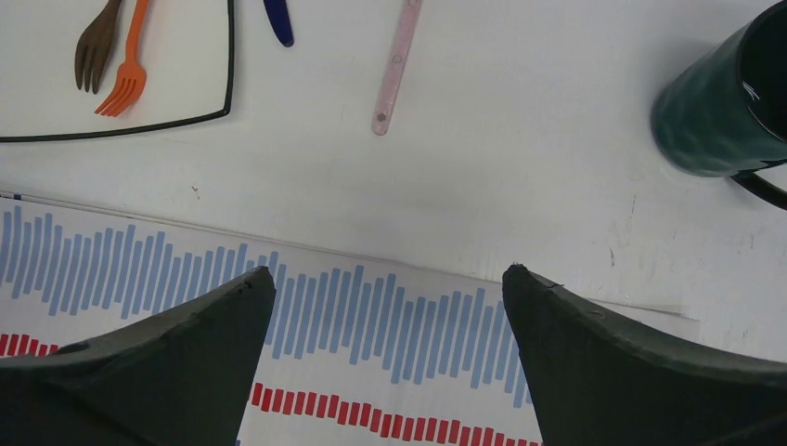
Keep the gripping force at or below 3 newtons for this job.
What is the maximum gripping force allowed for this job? The maximum gripping force is 3 newtons.
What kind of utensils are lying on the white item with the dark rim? Forks
whats the distance gripper tips -> the dark green mug located at (715, 111)
A rough figure will do. 22 centimetres
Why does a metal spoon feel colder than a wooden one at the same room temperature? Metal conducts heat away from your hand faster than wood does.
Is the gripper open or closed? The gripper is open.
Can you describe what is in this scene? A white surface holds a dark green mug on the right and a white, dark-rimmed item with a brown fork and an orange fork at the upper left. Part of a blue object and a pink strip with small round marks are at the top. Two dark gripper fingers reach in over a white sheet patterned with blue and red bars.
